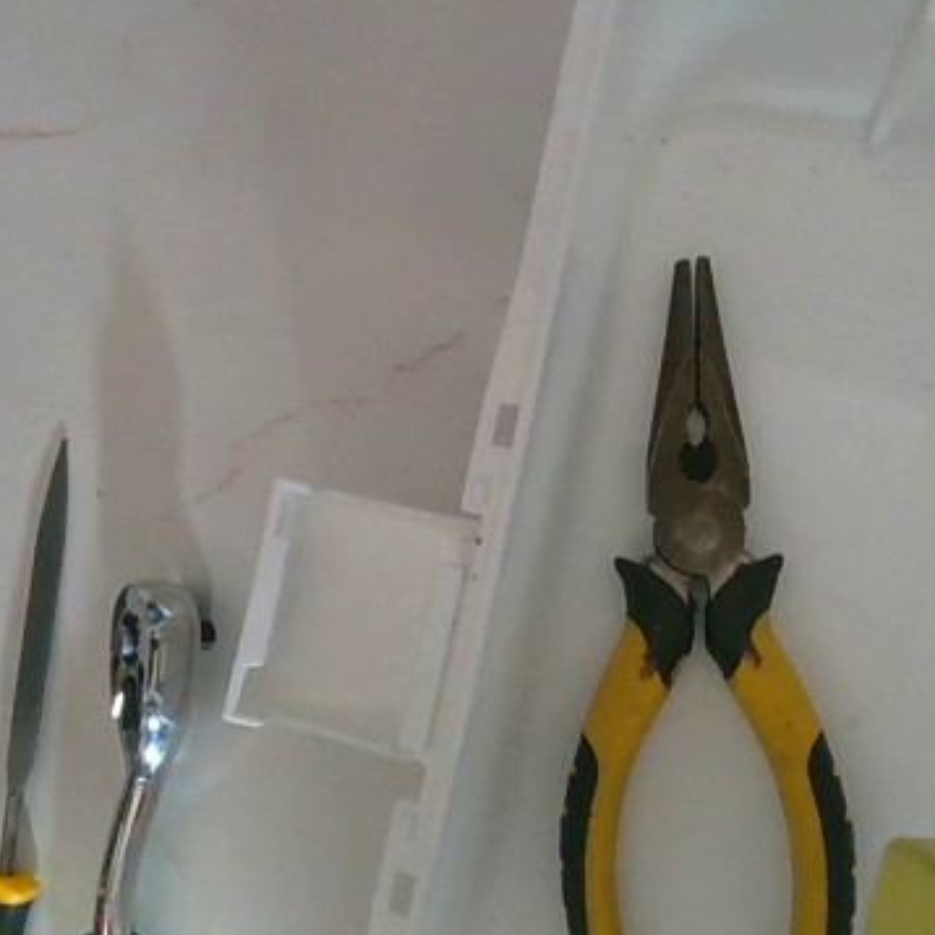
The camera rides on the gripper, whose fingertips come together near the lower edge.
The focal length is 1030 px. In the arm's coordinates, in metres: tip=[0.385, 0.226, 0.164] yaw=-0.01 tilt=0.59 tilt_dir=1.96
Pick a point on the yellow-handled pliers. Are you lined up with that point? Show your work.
Yellow-handled pliers: pixel (698, 562)
Spot straight below the gripper: (554, 718)
Error right in the picture ≈ 0.032 m
Error up in the picture ≈ 0.034 m
Picture right, in the arm's axes = (cos(yaw), sin(yaw)) = (cos(-0.01), sin(-0.01)) = (1.000, -0.010)
Picture up, in the arm's axes = (-sin(yaw), cos(yaw)) = (0.010, 1.000)
Move = error right × picture right + error up × picture up = 0.032 × (1.000, -0.010) + 0.034 × (0.010, 1.000) = (0.032, 0.034) m
New position = tip + move = (0.385, 0.226) + (0.032, 0.034) = (0.417, 0.260) m
Length of the move = √(0.032² + 0.034²) = 0.047 m
Lined up (within 0.02 m)? 0.047 ≥ 0.02, so no
